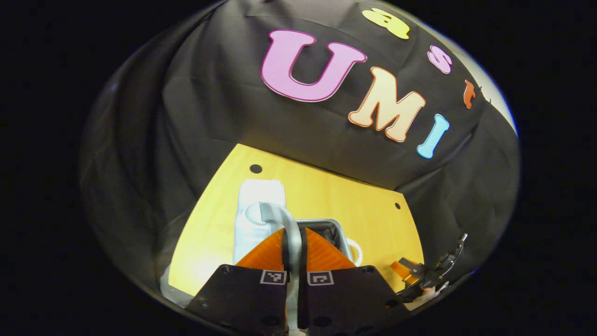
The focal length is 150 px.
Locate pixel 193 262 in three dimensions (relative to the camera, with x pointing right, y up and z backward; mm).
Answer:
(-276, -275, -247)

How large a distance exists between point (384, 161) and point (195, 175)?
106.3cm

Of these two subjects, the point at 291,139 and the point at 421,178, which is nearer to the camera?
the point at 291,139

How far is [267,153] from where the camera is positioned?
0.696m

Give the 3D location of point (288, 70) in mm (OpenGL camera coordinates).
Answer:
(-32, 372, -385)

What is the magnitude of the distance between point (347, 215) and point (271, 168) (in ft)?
1.293

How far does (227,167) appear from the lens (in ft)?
1.808

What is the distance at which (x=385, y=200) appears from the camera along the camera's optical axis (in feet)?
2.433

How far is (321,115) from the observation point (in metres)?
0.518

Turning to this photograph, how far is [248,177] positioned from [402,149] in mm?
717

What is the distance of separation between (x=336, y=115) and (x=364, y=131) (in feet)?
0.482

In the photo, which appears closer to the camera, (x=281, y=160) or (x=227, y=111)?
(x=227, y=111)

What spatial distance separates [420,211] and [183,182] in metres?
1.667

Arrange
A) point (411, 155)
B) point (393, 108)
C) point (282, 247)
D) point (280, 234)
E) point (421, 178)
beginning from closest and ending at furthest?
point (282, 247)
point (280, 234)
point (393, 108)
point (411, 155)
point (421, 178)

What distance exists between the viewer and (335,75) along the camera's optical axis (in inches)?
15.07

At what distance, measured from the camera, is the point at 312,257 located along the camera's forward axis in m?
0.091

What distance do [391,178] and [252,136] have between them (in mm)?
778

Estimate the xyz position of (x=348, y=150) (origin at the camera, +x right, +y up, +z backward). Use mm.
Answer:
(221, 101, -631)

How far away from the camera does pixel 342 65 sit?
34.8cm

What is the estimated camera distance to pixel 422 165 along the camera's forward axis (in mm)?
641

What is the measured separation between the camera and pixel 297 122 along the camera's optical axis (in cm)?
55.2

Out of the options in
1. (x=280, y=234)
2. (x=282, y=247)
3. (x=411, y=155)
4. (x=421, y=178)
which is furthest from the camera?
(x=421, y=178)

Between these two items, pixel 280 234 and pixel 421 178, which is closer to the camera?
pixel 280 234
